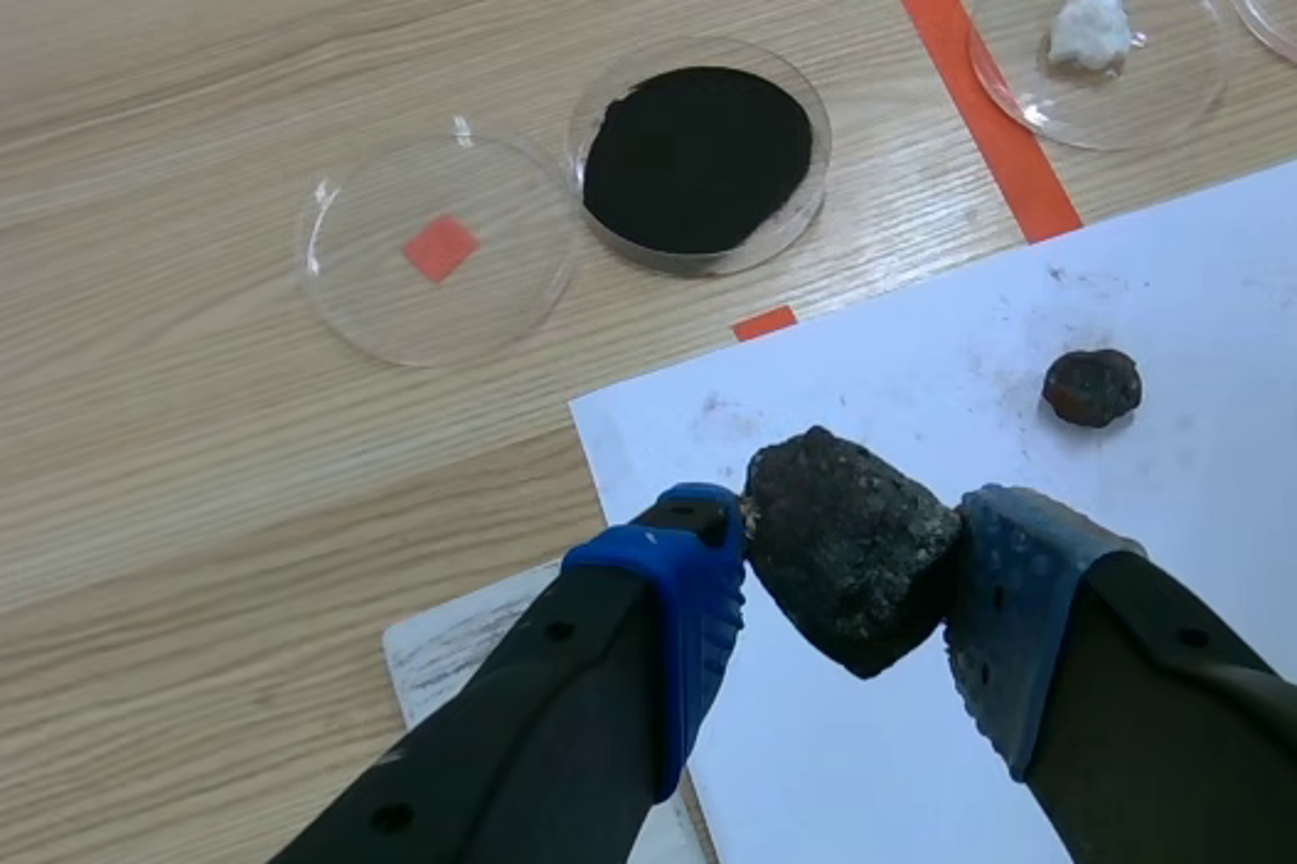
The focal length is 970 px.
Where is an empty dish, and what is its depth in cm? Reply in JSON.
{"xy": [439, 247], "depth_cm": 32.5}
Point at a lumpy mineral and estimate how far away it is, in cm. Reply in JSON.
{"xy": [842, 535], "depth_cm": 13.9}
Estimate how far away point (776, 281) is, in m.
0.315
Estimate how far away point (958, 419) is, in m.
0.290
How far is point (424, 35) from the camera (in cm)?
35.7
